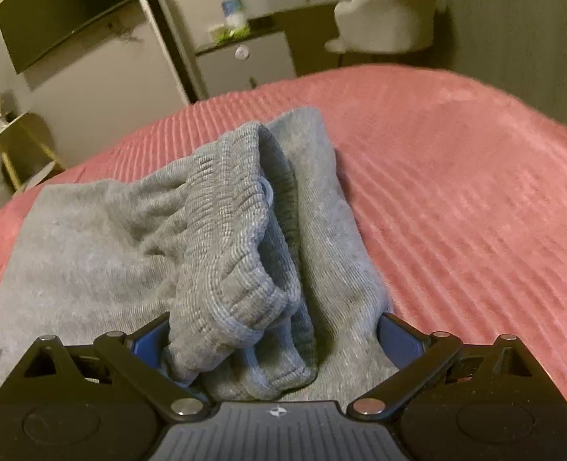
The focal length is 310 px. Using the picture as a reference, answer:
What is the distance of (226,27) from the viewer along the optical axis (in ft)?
4.427

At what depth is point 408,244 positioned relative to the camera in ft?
0.628

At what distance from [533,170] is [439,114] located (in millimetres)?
131

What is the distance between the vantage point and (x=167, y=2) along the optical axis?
1.221 m

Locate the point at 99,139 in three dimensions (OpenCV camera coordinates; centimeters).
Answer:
(-121.7, -61.5, 172.1)

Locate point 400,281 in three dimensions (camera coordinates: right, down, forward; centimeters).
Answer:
(7.0, 3.0, 17.4)

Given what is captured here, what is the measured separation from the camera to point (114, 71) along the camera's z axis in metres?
1.474

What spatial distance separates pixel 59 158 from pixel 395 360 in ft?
7.606

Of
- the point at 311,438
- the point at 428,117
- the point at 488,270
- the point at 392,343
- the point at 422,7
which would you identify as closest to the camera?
the point at 311,438

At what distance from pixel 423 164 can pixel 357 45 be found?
3.671 ft

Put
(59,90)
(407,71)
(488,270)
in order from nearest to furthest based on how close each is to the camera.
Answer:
(488,270) < (407,71) < (59,90)

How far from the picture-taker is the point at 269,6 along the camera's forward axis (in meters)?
1.074

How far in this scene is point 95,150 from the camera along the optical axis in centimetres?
175.9

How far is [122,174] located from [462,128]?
0.431m

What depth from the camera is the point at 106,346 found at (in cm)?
7.6

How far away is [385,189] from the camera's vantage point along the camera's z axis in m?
0.235

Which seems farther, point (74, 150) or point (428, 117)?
point (74, 150)

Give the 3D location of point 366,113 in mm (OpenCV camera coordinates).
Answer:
(99, -139, 338)

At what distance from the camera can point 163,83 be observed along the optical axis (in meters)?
1.599

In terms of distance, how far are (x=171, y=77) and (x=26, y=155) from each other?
1.200 m

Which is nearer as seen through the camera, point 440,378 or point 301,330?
point 440,378

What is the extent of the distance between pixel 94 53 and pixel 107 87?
0.249 meters

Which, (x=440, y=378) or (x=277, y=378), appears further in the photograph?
(x=277, y=378)
